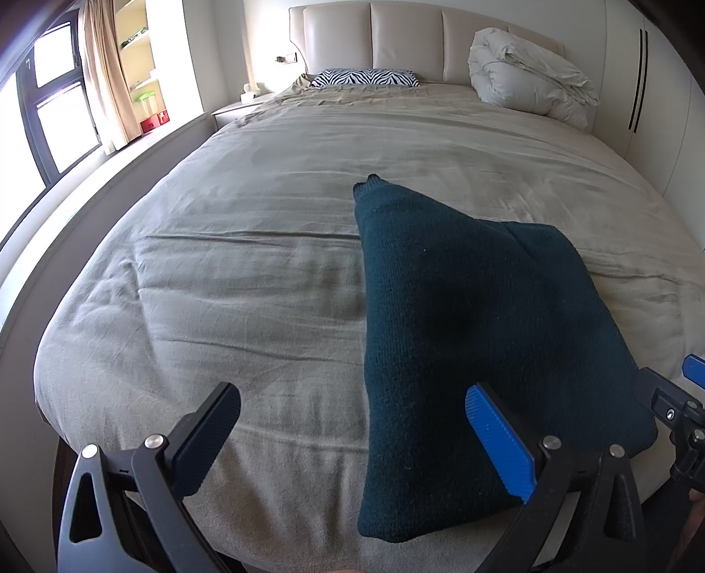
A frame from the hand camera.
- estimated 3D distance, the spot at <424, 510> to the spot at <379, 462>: 0.034 metres
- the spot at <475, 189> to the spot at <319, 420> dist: 0.370 metres
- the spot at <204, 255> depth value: 0.262 metres
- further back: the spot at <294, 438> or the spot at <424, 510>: the spot at <294, 438>
